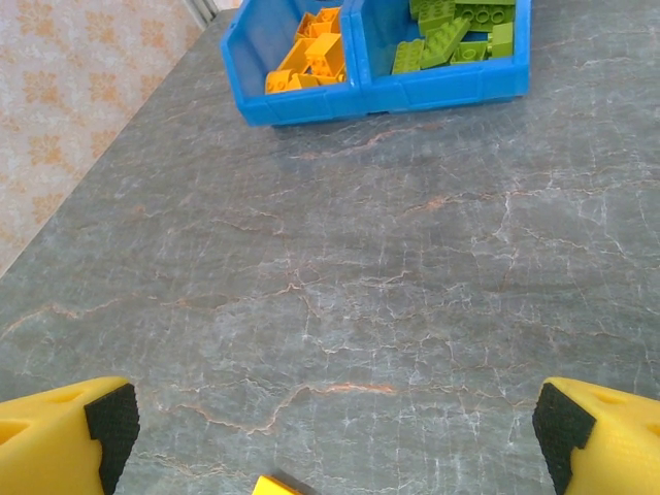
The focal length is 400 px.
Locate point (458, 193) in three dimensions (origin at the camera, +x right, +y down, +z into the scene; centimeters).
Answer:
(11.2, -4.6, 36.4)

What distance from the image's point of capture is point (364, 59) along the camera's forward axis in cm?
38.5

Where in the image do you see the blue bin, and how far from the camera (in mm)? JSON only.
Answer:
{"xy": [383, 97], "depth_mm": 402}

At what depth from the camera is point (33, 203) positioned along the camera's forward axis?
644 mm

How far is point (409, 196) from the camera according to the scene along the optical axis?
1.249 feet

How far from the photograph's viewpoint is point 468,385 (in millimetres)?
280

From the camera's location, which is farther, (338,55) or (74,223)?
(74,223)

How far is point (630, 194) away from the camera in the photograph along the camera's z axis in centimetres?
30.8

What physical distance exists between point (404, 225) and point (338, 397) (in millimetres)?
159

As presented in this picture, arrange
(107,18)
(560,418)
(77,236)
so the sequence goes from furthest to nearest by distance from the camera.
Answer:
1. (107,18)
2. (77,236)
3. (560,418)

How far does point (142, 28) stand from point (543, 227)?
749mm

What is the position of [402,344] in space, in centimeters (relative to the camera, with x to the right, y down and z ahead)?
(5.3, 7.8, 31.1)

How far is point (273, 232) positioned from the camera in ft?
1.372

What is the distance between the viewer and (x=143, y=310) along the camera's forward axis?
42.6 centimetres

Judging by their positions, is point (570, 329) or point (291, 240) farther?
point (291, 240)

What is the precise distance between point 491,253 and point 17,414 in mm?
313

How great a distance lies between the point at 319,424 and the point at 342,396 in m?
0.027

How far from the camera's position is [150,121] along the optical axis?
24.91 inches
